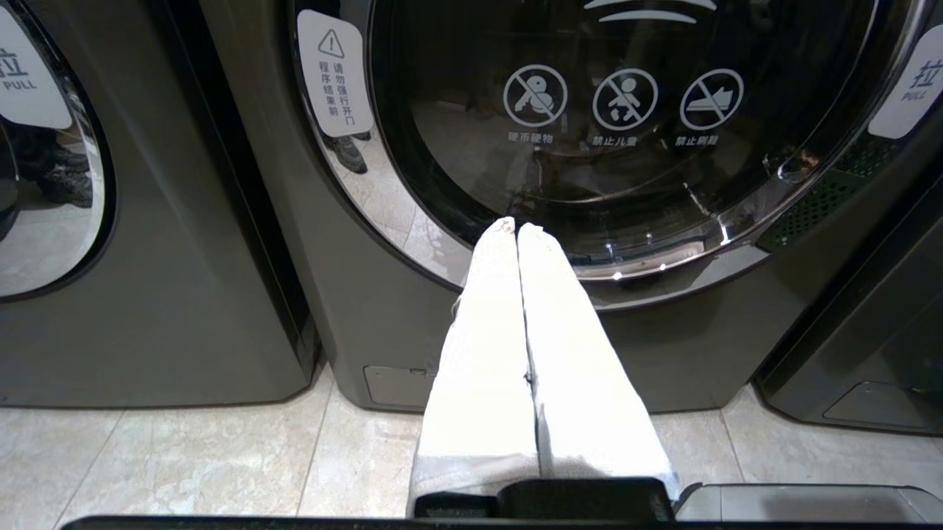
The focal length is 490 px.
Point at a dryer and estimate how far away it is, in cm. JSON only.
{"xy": [702, 131], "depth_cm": 42.4}
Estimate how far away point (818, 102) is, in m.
0.41
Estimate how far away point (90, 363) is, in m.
0.69
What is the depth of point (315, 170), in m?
0.44
